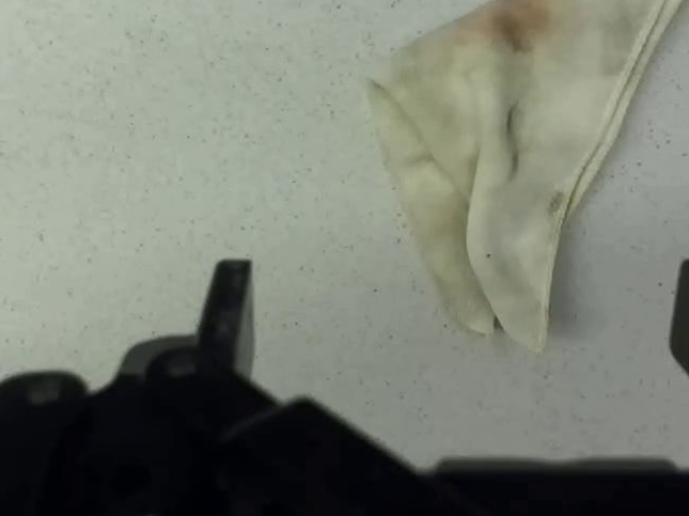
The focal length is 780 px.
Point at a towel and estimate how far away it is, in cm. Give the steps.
Position in the image: (498, 99)
Opposite edges: (391, 58), (608, 148)
Apparent size = sqrt((608 - 391)^2 + (148 - 58)^2) = 235 px
Actual size ≈ 14.5 cm
Depth = focal length * actual size / apparent size = 780 * 14.5 / 235 = 48.1 cm
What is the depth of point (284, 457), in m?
0.089
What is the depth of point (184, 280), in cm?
51.5
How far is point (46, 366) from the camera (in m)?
0.535
